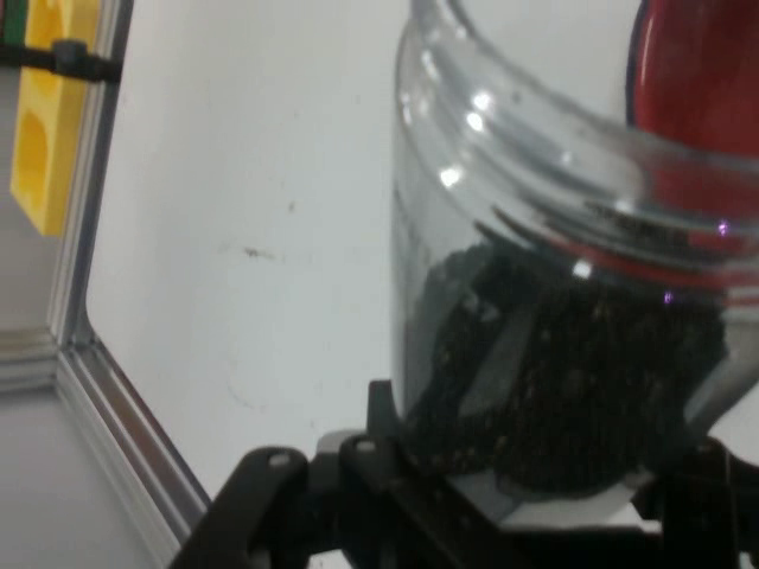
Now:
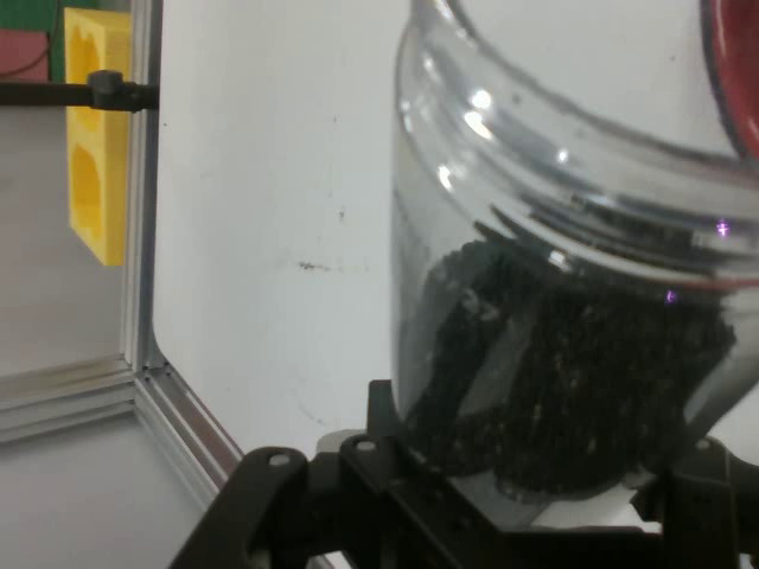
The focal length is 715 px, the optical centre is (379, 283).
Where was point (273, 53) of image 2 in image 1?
[242, 44]
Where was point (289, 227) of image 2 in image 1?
[239, 213]
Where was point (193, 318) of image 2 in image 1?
[130, 295]
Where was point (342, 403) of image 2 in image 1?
[271, 390]
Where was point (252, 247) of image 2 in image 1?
[198, 229]
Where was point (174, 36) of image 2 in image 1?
[145, 14]
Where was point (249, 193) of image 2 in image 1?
[202, 177]
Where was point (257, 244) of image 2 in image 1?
[205, 228]
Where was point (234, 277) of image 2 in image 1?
[176, 258]
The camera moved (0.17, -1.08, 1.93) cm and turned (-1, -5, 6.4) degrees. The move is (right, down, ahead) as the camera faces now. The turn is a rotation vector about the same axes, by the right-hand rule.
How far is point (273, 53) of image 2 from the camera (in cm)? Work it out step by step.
In image 1: (242, 44)
Lens distortion: small
With the camera's turn undone = (242, 44) rotated by (1, 5, -6.4) degrees = (279, 47)
Parallax in x = 279 - 273 = 6 px, too small to triangulate
Depth by eye ≈ 50.8 cm
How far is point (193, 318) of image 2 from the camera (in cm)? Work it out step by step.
In image 1: (130, 295)
Lens distortion: small
With the camera's turn undone = (130, 295) rotated by (1, 5, -6.4) degrees = (200, 306)
Parallax in y = 306 - 318 = -12 px
Pixels from centre = 306 - 283 = 23 px
Depth = (focal length × move down - pixels from centre × move ahead) / parallax = (715 × (-1.08) - 23 × 1.93) / (-12) = (-772.2 - 44.39) / (-12) = -816.59 / (-12) = 68.0 cm
